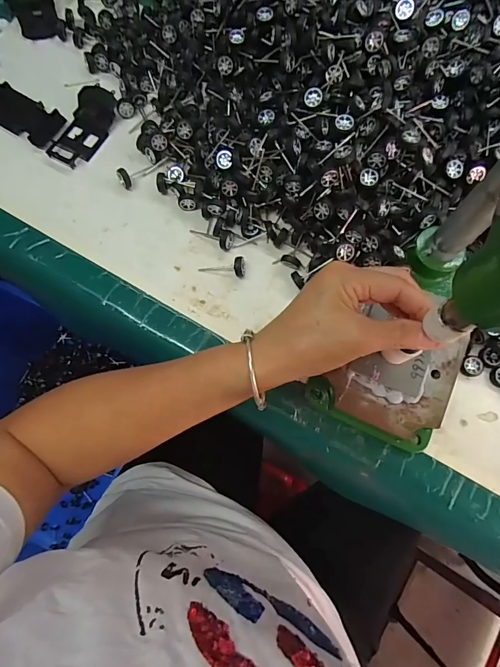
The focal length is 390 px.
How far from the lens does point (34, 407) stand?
0.290 m

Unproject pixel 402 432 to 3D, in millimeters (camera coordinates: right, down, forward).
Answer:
(127, 82, 321)

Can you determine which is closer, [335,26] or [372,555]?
[335,26]

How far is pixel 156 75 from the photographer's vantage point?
0.443 metres

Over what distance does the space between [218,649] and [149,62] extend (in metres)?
0.532

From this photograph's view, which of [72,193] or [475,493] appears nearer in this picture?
[475,493]

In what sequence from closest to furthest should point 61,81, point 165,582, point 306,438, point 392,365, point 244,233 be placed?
point 165,582, point 392,365, point 306,438, point 244,233, point 61,81

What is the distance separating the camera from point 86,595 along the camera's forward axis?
209 mm

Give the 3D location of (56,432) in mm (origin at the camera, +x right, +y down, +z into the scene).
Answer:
(-136, 70, 272)

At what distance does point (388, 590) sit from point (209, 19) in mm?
716

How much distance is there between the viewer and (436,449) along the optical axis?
0.346 metres

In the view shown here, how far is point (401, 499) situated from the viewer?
35.9 centimetres

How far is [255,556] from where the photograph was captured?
1.146ft

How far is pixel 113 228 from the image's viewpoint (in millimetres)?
409

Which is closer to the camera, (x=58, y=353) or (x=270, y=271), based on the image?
(x=270, y=271)

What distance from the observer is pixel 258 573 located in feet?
1.057

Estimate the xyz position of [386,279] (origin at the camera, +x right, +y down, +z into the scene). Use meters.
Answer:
(0.091, -0.036, 0.258)

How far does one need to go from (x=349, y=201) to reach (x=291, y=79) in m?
0.150

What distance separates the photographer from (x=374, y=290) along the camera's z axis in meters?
0.257

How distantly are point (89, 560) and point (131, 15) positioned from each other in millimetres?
571

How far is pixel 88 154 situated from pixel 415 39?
0.355m

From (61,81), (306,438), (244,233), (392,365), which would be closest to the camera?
(392,365)

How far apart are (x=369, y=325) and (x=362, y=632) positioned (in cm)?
43.1
